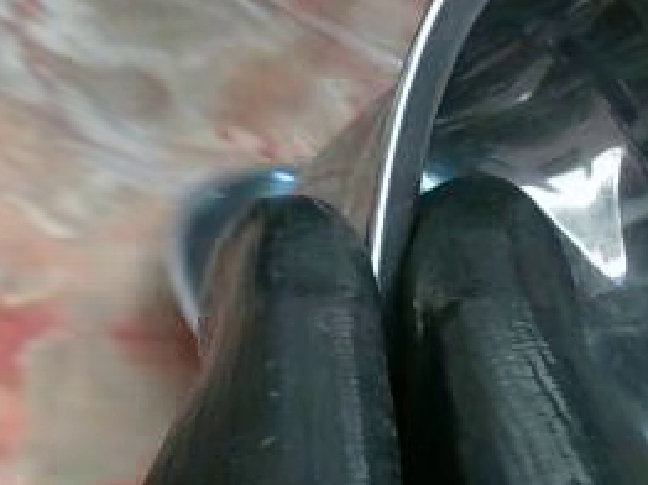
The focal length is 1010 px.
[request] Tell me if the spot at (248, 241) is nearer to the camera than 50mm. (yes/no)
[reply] no
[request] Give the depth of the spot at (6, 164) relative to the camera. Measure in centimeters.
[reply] 38cm
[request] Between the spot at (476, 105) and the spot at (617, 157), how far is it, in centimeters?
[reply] 4cm
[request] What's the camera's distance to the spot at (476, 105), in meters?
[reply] 0.17m
